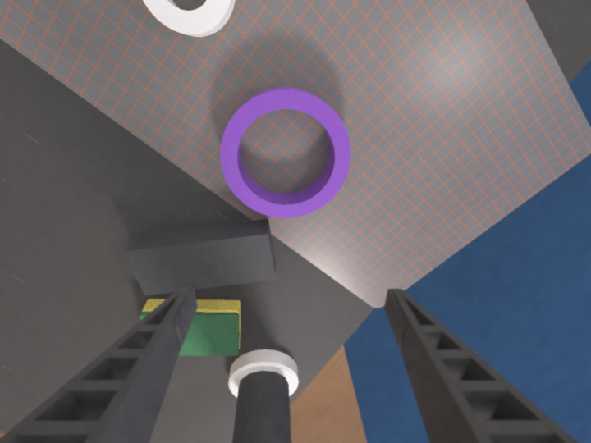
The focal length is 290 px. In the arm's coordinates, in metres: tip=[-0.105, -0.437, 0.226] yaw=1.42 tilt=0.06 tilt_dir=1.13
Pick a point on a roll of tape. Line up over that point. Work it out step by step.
Roll of tape: at (300, 198)
Going straight down, the gripper lands at: (280, 150)
Error right in the image ≈ 0.017 m
Error up in the image ≈ -0.037 m
Image right, in the arm's axes = (cos(yaw), sin(yaw)) = (cos(1.42), sin(1.42)) = (0.150, 0.989)
Image up, in the arm's axes = (-sin(yaw), cos(yaw)) = (-0.989, 0.150)
Move = error right × image right + error up × image up = 0.017 × (0.150, 0.989) + (-0.037) × (-0.989, 0.150) = (0.039, 0.011) m
New position = tip + move = (-0.105, -0.437) + (0.039, 0.011) = (-0.066, -0.426) m
Distance to move = √(0.039² + 0.011²) = 0.041 m
Lined up before the move (within 0.02 m)? 0.041 ≥ 0.02, so no
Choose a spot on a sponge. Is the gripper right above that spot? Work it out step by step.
Sponge: at (209, 327)
Going straight down, the gripper lands at: (280, 150)
Error right in the image ≈ -0.077 m
Error up in the image ≈ -0.183 m
Image right, in the arm's axes = (cos(yaw), sin(yaw)) = (cos(1.42), sin(1.42)) = (0.150, 0.989)
Image up, in the arm's axes = (-sin(yaw), cos(yaw)) = (-0.989, 0.150)
Move = error right × image right + error up × image up = -0.077 × (0.150, 0.989) + (-0.183) × (-0.989, 0.150) = (0.169, -0.104) m
New position = tip + move = (-0.105, -0.437) + (0.169, -0.104) = (0.064, -0.541) m
Distance to move = √(0.169² + (-0.104)²) = 0.198 m
Lined up (within 0.02 m)? 0.198 ≥ 0.02, so no
